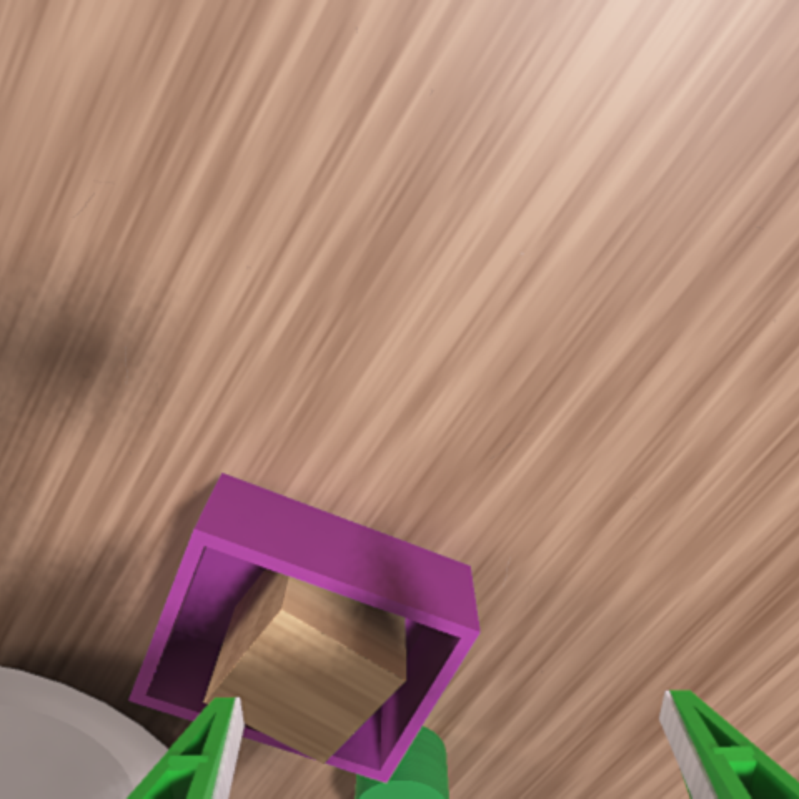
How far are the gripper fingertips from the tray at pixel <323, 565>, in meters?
0.120 meters
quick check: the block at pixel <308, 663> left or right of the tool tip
Left
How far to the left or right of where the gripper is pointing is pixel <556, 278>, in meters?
Right: 0.046 meters
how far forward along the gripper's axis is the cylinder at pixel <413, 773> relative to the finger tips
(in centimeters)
10.5 centimeters
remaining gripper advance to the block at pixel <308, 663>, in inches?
3.2 inches
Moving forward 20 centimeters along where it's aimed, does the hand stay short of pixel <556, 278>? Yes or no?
No
